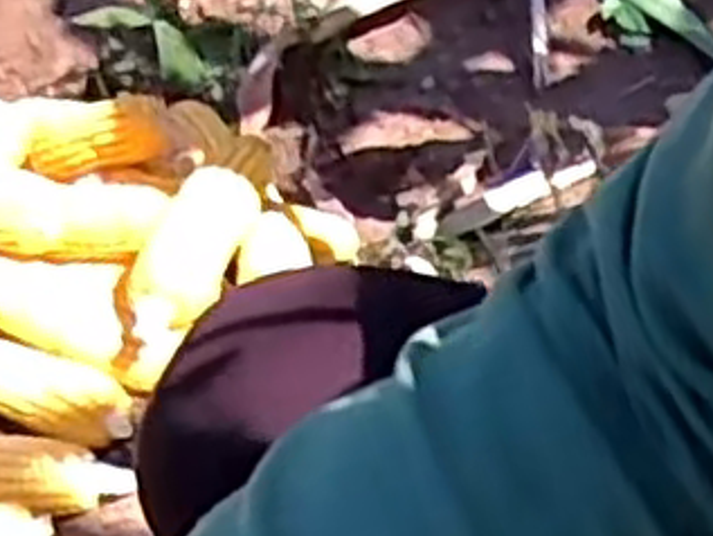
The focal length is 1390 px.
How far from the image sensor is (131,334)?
92.9 cm

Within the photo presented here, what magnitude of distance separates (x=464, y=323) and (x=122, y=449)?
588 millimetres

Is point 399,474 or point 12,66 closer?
point 399,474

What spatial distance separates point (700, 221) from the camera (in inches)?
12.41

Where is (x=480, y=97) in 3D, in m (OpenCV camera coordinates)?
(0.112, -0.154, 1.254)

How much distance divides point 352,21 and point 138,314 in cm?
44.8

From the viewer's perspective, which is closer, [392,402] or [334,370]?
[392,402]

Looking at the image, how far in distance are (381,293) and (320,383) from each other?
0.045 m

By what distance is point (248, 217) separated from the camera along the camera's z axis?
3.279ft

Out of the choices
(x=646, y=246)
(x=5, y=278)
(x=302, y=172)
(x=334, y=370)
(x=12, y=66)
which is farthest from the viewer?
(x=12, y=66)

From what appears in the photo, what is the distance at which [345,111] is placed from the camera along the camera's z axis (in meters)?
1.251

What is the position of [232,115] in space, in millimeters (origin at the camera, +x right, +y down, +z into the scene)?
(-111, -138, 1294)

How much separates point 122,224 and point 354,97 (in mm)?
334

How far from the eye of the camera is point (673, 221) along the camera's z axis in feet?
1.059

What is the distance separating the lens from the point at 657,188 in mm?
330

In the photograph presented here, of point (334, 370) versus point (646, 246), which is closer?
point (646, 246)

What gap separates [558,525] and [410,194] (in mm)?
818

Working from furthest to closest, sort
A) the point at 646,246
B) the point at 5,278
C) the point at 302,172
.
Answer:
the point at 302,172, the point at 5,278, the point at 646,246

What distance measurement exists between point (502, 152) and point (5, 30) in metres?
0.516

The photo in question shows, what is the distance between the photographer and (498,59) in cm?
129.0

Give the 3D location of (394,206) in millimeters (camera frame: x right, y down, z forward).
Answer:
(33, -51, 1161)

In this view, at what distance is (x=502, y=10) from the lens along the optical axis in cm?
129.8

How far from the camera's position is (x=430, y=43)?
1.331 m
